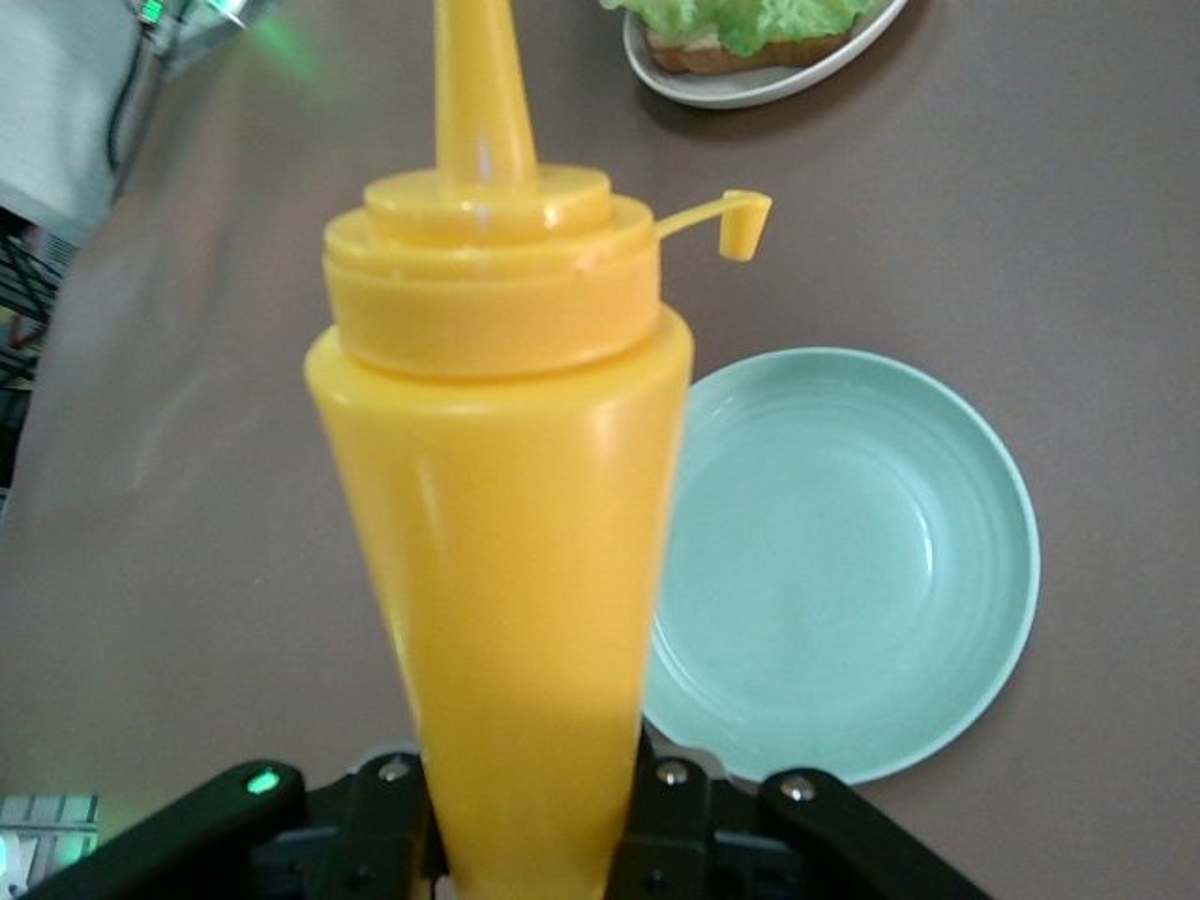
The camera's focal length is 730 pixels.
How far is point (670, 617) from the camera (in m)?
0.359
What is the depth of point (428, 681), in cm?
8.5
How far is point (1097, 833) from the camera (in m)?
0.264
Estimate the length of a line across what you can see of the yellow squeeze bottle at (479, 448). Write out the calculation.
Actual span ≈ 3.8 cm
Edges: (321, 411), (669, 493)
Apparent span = √((669 - 321)² + (493 - 411)²) = 358 px
